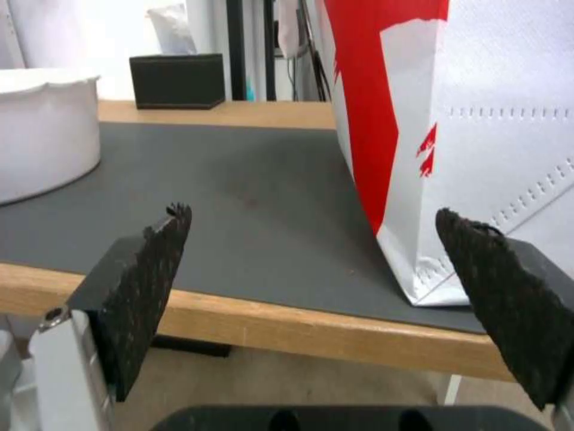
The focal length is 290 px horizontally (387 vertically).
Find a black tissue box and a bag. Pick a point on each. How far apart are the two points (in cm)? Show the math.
Black tissue box: pixel (168, 81), depth ~ 71.4 cm
Bag: pixel (453, 91), depth ~ 16.5 cm
Difference across the image ~ 43.9 cm
Depth difference = 71.4 - 16.5 = 54.9 cm
Straight-line distance = sqrt(difference across the image**2 + depth difference**2) = sqrt(43.9**2 + 54.9**2) = 70.3 cm
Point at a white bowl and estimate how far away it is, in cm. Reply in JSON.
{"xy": [48, 105], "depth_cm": 30.9}
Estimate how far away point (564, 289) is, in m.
0.074
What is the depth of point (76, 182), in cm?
38.1
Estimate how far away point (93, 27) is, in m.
0.821
